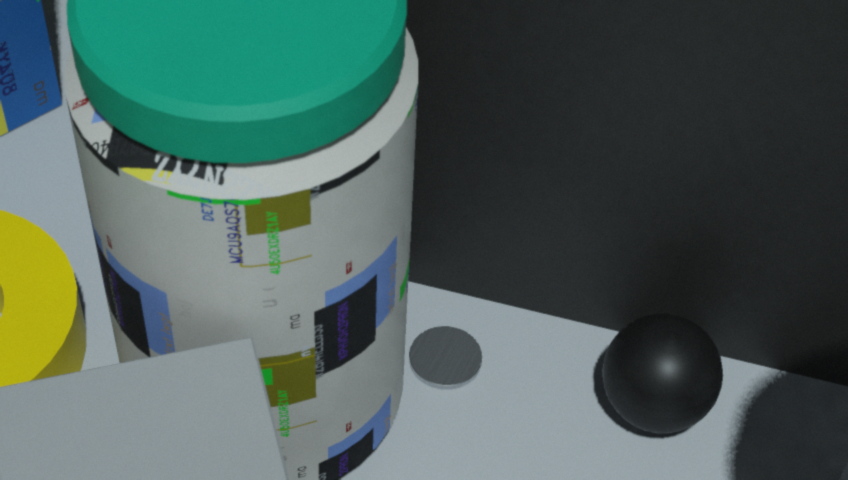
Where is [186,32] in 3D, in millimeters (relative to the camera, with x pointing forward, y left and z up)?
(287, 44, 39)

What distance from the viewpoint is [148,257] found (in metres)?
0.308

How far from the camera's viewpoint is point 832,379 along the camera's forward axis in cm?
40.6

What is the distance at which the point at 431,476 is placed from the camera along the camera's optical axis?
38.5 cm

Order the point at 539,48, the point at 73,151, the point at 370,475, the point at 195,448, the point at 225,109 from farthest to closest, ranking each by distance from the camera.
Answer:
1. the point at 73,151
2. the point at 370,475
3. the point at 539,48
4. the point at 195,448
5. the point at 225,109

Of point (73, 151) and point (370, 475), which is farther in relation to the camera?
point (73, 151)

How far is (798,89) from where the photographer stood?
0.335 metres

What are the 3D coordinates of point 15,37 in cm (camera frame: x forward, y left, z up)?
(43.1, 11.5, 5.7)

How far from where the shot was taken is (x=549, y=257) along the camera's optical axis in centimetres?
40.0

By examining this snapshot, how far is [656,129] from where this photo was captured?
1.165ft

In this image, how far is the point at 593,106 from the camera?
35.5 cm

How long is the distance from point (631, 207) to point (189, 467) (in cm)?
13.7

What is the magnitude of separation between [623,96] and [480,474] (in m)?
0.103

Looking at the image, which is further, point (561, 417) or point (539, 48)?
point (561, 417)

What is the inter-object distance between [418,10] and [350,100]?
70 millimetres

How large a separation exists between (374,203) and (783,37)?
0.095 m

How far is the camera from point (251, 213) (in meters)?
0.291

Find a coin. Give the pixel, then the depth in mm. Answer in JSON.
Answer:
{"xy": [445, 357], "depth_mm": 406}
